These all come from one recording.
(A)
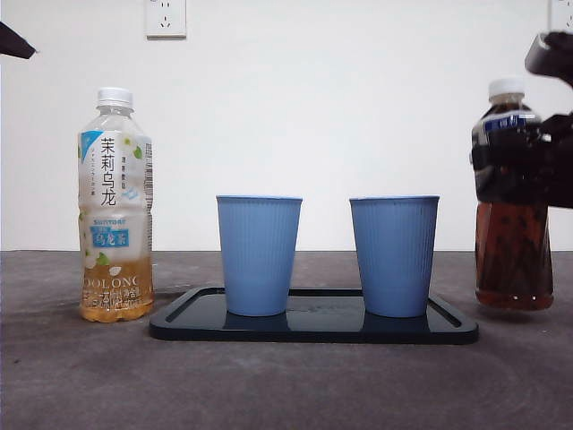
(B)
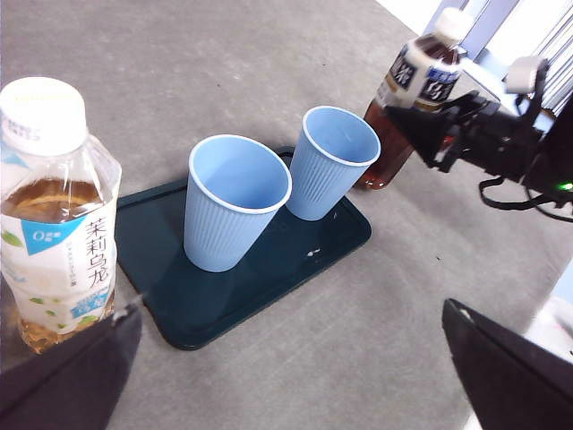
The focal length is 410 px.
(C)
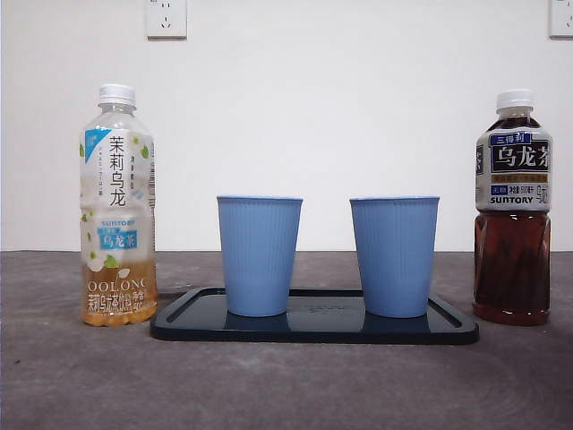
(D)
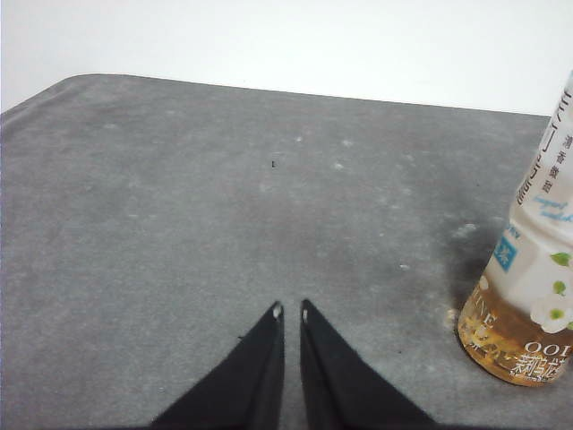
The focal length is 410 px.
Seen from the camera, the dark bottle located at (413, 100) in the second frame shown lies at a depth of 42.0 cm.
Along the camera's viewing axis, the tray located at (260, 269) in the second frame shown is 39.4 cm out.
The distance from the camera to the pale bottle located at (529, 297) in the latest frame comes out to 21.7 cm.
